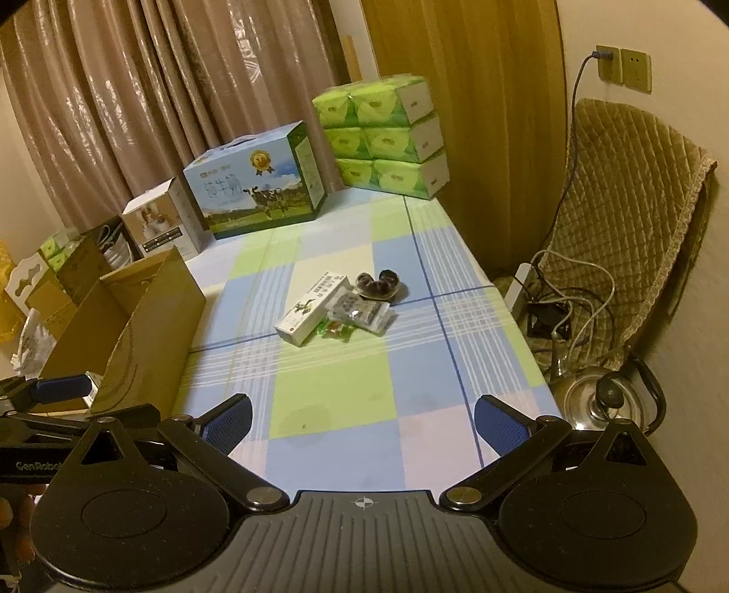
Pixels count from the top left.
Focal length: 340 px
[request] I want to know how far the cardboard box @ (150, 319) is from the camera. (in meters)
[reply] 0.418 m
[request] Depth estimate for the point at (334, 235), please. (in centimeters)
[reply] 66.0 cm
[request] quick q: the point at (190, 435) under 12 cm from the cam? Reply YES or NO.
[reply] YES
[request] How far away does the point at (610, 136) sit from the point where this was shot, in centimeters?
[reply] 52.0 cm
